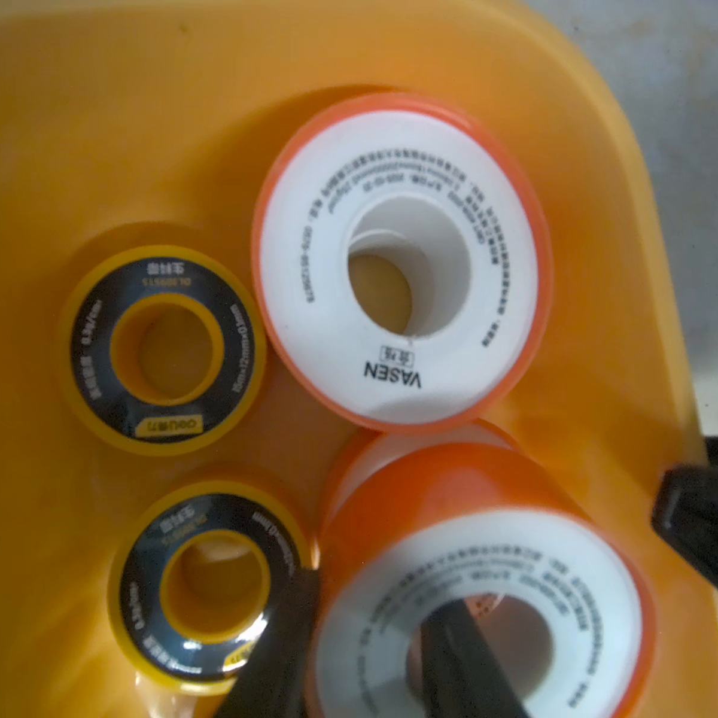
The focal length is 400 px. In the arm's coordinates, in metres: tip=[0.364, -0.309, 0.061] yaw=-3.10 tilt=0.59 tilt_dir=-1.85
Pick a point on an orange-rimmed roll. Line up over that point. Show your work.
Orange-rimmed roll: at (461, 525)
Spot straight below the gripper: (378, 587)
Gap right in the picture ~ 0.008 m
Gap up in the picture ~ 0.022 m
Picture right, in the arm's axes = (cos(yaw), sin(yaw)) = (cos(-3.10), sin(-3.10)) = (-0.999, -0.042)
Picture up, in the arm's axes = (-sin(yaw), cos(yaw)) = (0.042, -0.999)
Move = gap right * picture right + gap up * picture up = 0.008 * (-0.999, -0.042) + 0.022 * (0.042, -0.999) = (-0.007, -0.022) m
Goal = tip + move = (0.364, -0.309) + (-0.007, -0.022) = (0.357, -0.331) m
Length of the move = sqrt((-0.007)**2 + (-0.022)**2) = 0.023 m
Lined up before moving (within 0.02 m)? 0.023 >= 0.02, so no
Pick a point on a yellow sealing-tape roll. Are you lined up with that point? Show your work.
Yellow sealing-tape roll: at (157, 402)
Spot straight below the gripper: (378, 587)
Gap right in the picture ~ -0.056 m
Gap up in the picture ~ 0.041 m
Picture right, in the arm's axes = (cos(yaw), sin(yaw)) = (cos(-3.10), sin(-3.10)) = (-0.999, -0.042)
Picture up, in the arm's axes = (-sin(yaw), cos(yaw)) = (0.042, -0.999)
Move = gap right * picture right + gap up * picture up = -0.056 * (-0.999, -0.042) + 0.041 * (0.042, -0.999) = (0.058, -0.039) m
Goal = tip + move = (0.364, -0.309) + (0.058, -0.039) = (0.422, -0.348) m
Length of the move = sqrt(0.058**2 + (-0.039)**2) = 0.070 m
Lined up (within 0.02 m)? 0.070 >= 0.02, so no
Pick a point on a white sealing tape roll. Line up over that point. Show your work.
White sealing tape roll: at (392, 183)
Spot straight below the gripper: (378, 587)
Gap right in the picture ~ 0.002 m
Gap up in the picture ~ 0.087 m
Picture right, in the arm's axes = (cos(yaw), sin(yaw)) = (cos(-3.10), sin(-3.10)) = (-0.999, -0.042)
Picture up, in the arm's axes = (-sin(yaw), cos(yaw)) = (0.042, -0.999)
Move = gap right * picture right + gap up * picture up = 0.002 * (-0.999, -0.042) + 0.087 * (0.042, -0.999) = (0.002, -0.087) m
Goal = tip + move = (0.364, -0.309) + (0.002, -0.087) = (0.366, -0.396) m
Length of the move = sqrt(0.002**2 + (-0.087)**2) = 0.087 m
Lined up before moving (within 0.02 m)? 0.087 >= 0.02, so no
